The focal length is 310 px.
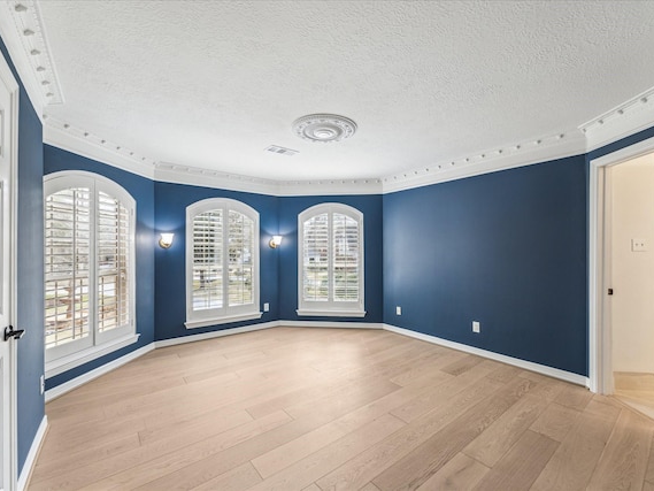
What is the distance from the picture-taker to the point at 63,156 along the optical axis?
2.99 m

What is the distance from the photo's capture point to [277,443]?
2193 mm

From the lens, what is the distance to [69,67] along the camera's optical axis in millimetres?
2015

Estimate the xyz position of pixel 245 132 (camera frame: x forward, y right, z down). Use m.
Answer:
(3.09, -0.81, -1.12)

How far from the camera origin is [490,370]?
3.47 m

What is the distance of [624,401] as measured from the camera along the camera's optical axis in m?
2.76

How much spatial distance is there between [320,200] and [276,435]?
3.81 m

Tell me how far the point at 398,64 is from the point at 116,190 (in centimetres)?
337

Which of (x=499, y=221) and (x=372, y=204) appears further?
(x=372, y=204)

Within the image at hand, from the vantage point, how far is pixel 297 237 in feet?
17.8

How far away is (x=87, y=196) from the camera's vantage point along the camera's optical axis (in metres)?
3.24

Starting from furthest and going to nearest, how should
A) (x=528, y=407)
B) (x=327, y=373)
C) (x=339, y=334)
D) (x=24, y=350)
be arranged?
(x=339, y=334) > (x=327, y=373) > (x=528, y=407) > (x=24, y=350)

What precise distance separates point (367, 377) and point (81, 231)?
332cm

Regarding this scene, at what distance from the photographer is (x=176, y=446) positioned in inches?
84.9

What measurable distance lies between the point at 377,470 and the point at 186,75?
9.33ft

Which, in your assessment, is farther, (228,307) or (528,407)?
(228,307)

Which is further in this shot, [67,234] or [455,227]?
[455,227]

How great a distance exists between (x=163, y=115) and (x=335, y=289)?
3.62m

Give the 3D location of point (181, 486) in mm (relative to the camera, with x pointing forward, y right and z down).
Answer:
(1794, -846, 1398)

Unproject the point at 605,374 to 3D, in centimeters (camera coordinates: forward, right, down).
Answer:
(288, 260, 120)

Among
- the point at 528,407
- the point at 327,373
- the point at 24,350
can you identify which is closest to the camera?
the point at 24,350

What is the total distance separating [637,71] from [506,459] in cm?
270

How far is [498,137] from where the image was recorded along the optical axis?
130 inches
